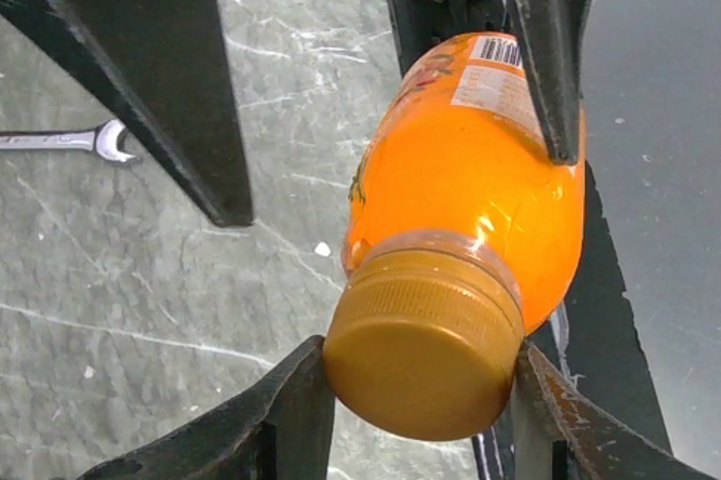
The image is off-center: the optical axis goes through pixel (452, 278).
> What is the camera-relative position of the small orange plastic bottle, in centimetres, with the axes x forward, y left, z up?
(13.0, -0.2, 0.5)
